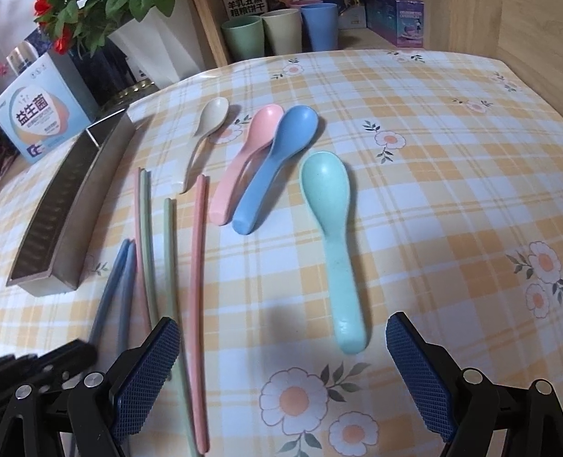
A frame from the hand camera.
1. Along the optical axis, what's the offset from the spot at pixel x=258, y=364 to the spot at pixel x=289, y=159 (mm)? A rough figure will do. Reply in plain English.
The front-to-back separation from the spot at pixel x=258, y=364 back to the spot at pixel x=289, y=159 is 101 mm.
2. Estimate the distance between the camera and the spot at pixel x=294, y=335. [mm] A rough figure will do. Reply in plain English.
From where the picture was taken, the spot at pixel x=294, y=335 is about 159 mm away.
3. Would you say the spot at pixel x=508, y=254 lies more than 110 mm from where the camera is?
yep
4. Determine whether the spot at pixel x=52, y=181 is positioned farther from the camera than the spot at pixel x=349, y=418.
yep
